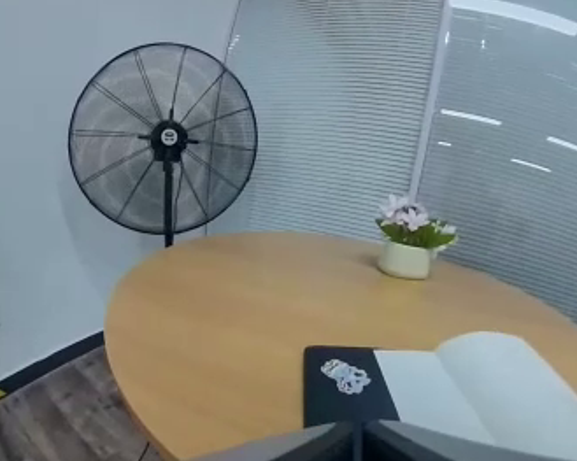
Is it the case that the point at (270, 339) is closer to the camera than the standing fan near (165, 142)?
Yes
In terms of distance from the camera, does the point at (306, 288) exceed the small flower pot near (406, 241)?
No
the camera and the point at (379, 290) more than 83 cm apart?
No
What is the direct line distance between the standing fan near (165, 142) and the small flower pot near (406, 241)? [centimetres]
104.0 cm
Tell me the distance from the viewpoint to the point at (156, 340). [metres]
0.256 m
